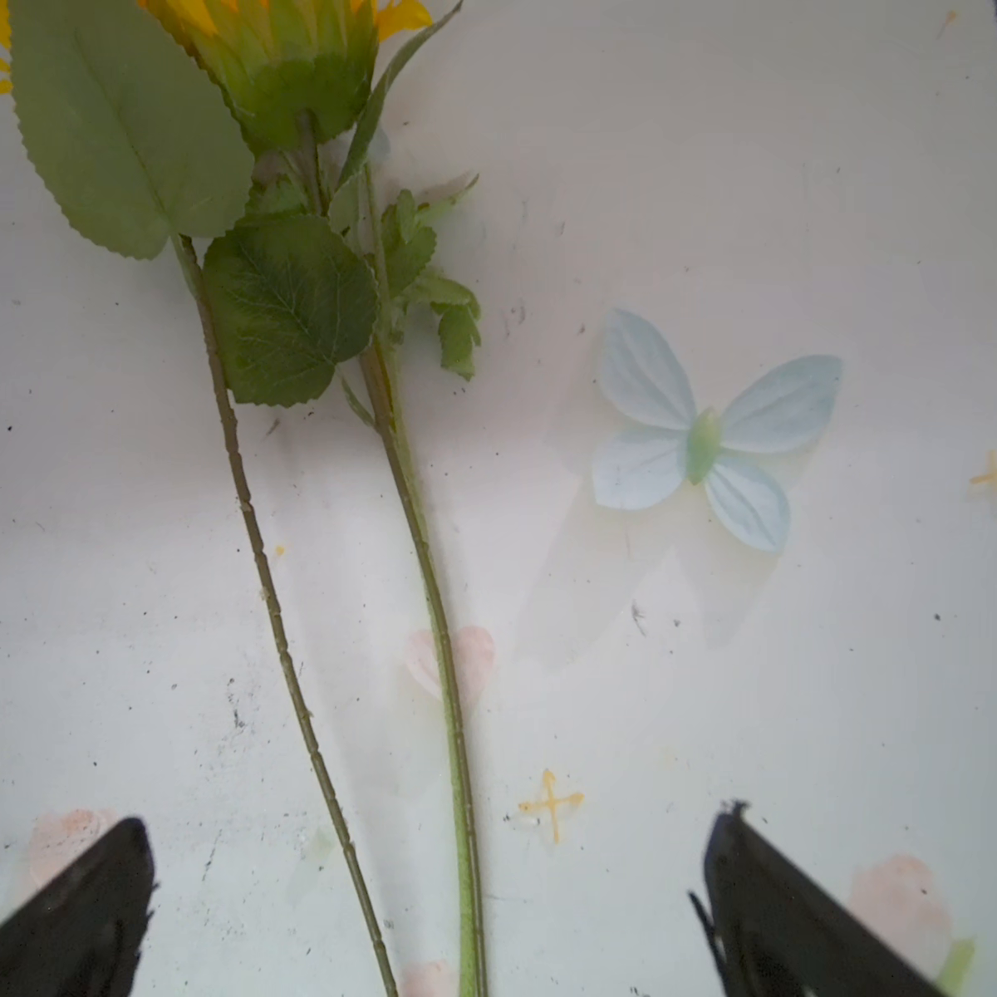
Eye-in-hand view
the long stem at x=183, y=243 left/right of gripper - left
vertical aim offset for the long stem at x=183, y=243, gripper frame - up: 0.081 meters
